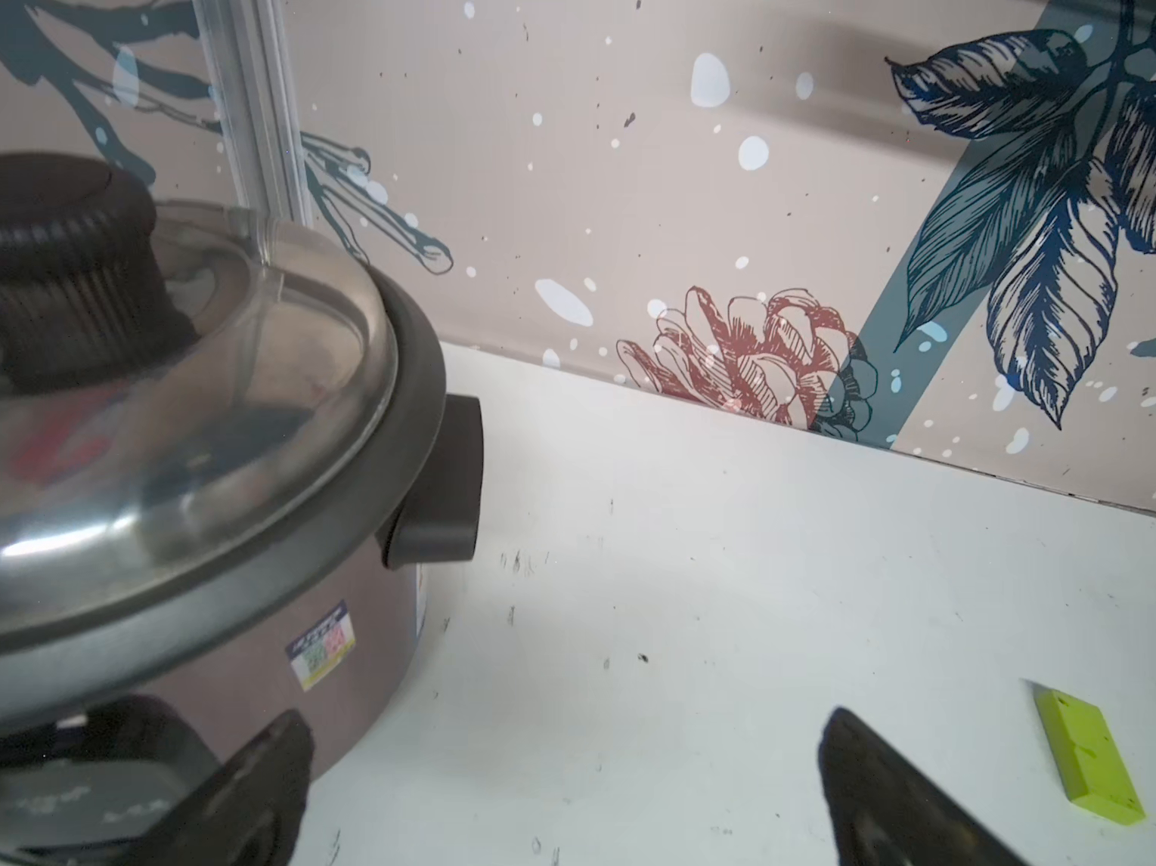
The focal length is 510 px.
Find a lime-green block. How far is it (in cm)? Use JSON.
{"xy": [1087, 758], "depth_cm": 29.8}
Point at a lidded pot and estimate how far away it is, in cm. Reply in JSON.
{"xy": [153, 502], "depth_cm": 11.2}
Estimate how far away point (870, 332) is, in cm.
47.9
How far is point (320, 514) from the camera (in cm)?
13.3
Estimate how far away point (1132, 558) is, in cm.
45.4
